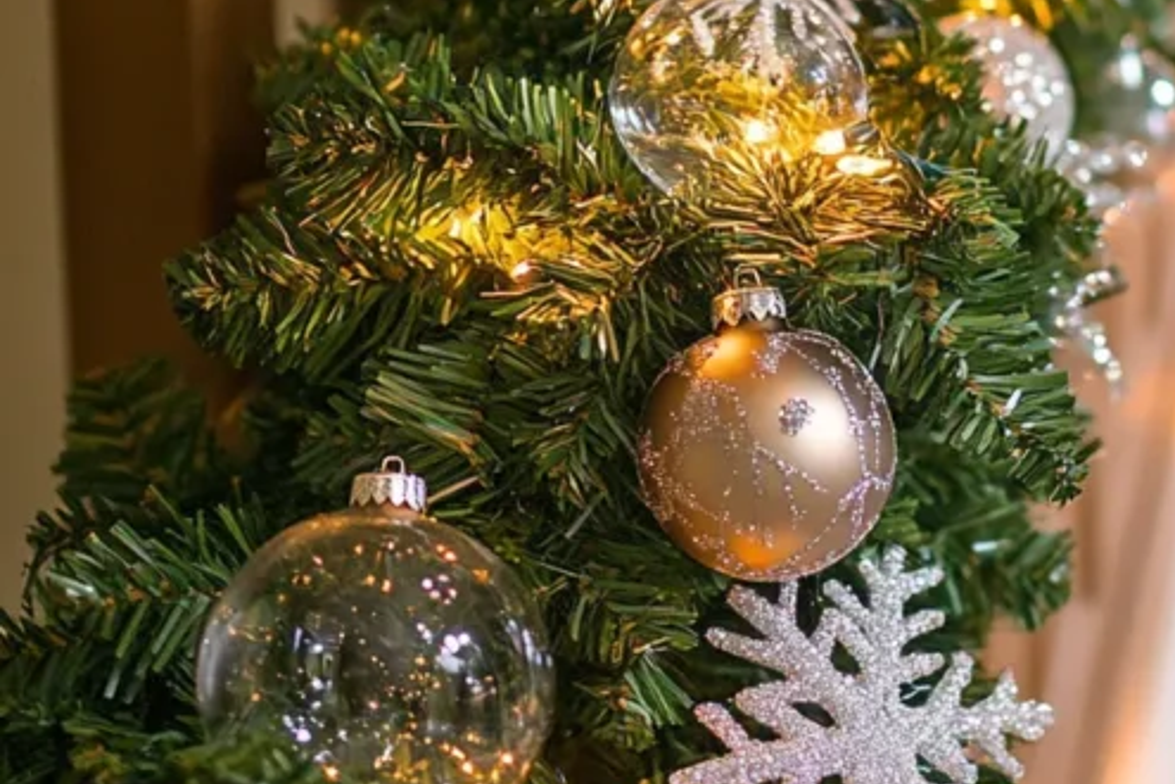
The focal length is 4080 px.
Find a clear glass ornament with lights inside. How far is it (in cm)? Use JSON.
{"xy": [388, 656], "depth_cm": 120.9}
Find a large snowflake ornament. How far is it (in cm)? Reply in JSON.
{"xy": [867, 749], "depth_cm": 131.9}
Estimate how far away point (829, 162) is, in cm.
130.9
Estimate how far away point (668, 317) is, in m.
1.294
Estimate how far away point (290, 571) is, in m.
1.215
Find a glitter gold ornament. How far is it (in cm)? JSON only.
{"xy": [767, 445], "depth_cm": 124.5}
